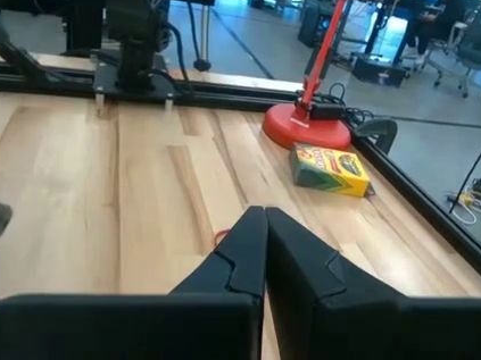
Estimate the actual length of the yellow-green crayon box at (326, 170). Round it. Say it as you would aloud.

Eleven centimetres

